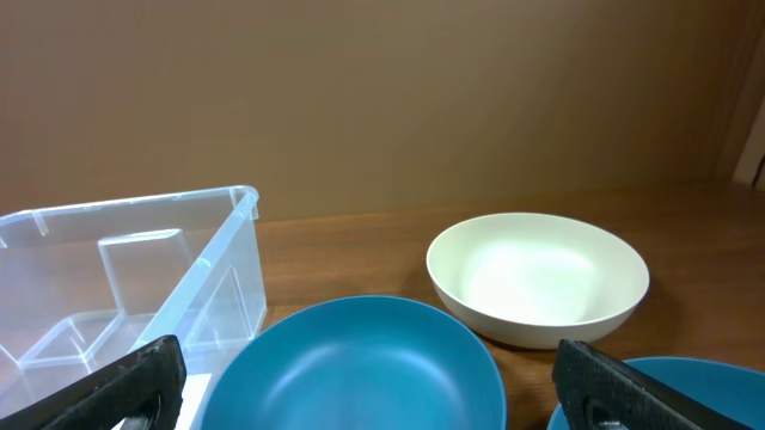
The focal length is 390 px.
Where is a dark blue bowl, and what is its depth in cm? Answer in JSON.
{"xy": [357, 370], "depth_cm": 32.7}
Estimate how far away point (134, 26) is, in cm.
51.6
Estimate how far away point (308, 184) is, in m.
0.62
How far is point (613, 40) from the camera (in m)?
0.53
